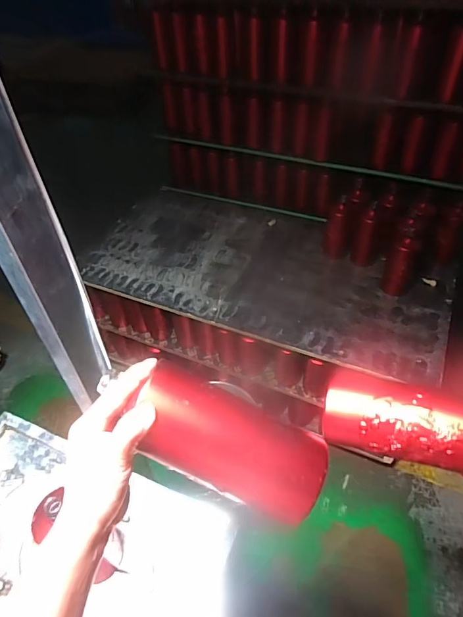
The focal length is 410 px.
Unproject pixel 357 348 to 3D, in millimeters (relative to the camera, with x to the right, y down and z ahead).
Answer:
(343, 110, 1121)

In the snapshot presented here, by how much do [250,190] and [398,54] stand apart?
0.668m

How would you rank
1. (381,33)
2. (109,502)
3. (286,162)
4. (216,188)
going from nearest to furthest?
(109,502) < (381,33) < (286,162) < (216,188)

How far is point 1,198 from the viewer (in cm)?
38.4

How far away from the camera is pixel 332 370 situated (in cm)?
113.5

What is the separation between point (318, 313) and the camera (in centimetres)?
121.1

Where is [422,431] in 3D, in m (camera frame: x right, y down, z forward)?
(0.191, 0.122, 0.411)

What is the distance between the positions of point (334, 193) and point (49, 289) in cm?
122.6

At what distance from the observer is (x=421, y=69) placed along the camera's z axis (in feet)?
3.670

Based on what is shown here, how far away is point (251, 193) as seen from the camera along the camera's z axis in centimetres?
163.0

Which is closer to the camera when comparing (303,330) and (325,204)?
(303,330)

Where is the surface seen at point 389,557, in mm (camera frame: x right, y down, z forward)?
(455, 718, 1189)

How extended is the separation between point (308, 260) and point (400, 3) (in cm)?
72.3

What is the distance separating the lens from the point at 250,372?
4.539ft

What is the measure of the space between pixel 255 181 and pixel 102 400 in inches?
54.25

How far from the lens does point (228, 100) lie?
4.735 ft

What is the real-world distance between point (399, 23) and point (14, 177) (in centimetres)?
113.6

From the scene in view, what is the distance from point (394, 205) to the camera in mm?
1272

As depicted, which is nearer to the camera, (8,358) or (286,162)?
(286,162)

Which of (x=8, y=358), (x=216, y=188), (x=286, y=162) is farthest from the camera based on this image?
(x=8, y=358)

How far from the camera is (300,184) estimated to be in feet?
5.031

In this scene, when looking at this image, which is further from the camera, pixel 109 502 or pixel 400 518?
pixel 400 518

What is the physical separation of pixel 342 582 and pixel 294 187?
4.221ft
